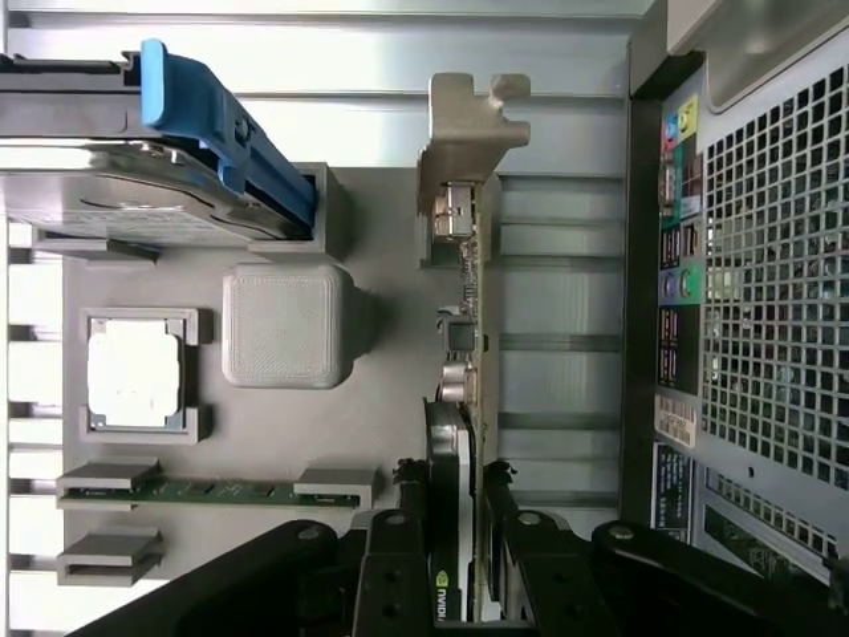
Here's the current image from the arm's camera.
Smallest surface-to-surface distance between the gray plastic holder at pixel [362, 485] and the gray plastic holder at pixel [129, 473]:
72 mm
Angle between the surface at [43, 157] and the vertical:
35 deg
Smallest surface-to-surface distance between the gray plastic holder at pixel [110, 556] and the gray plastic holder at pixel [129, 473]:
18 mm
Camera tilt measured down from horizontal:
90 deg
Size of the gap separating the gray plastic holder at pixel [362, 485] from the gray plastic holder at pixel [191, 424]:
51 mm
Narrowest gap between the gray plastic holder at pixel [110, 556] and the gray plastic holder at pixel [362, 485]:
80 mm
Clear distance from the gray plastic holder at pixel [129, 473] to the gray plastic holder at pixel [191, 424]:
10 mm
